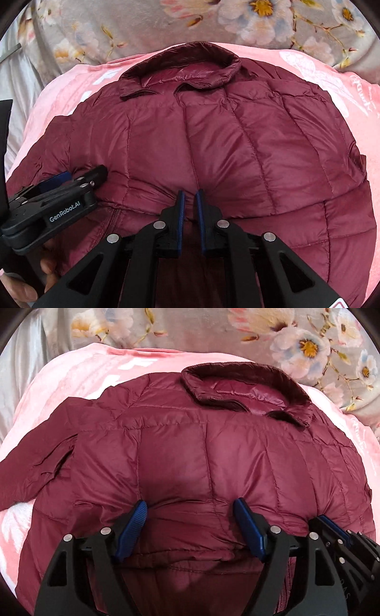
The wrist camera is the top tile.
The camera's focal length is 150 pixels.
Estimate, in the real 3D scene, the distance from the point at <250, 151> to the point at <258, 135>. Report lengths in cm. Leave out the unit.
1.9
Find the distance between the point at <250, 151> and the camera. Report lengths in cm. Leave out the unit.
11.5
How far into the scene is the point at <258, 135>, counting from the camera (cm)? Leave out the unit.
12.2
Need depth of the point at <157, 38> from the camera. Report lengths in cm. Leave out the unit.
35.5
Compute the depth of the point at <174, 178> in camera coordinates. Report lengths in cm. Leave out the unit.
11.7
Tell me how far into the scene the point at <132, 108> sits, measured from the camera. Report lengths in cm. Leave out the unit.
18.2
